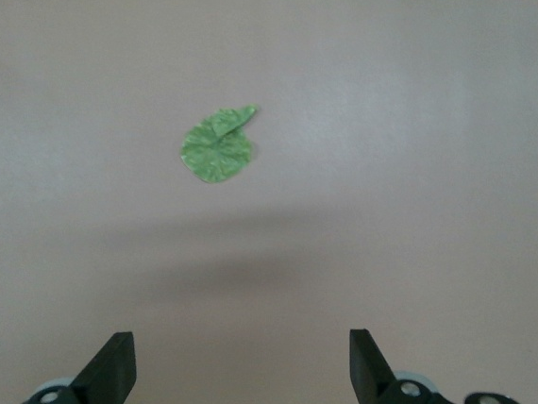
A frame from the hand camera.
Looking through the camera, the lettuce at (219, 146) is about 60 cm away.
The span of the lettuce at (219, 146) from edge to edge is 11 cm.
